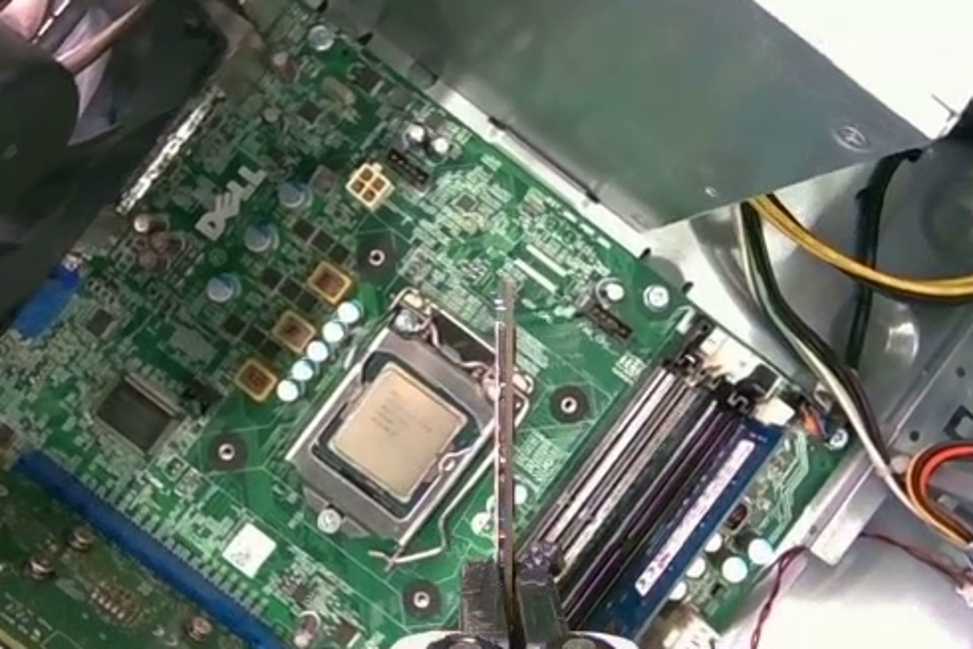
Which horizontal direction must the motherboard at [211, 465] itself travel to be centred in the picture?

right

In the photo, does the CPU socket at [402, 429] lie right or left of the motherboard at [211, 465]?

right

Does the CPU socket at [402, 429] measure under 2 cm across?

no

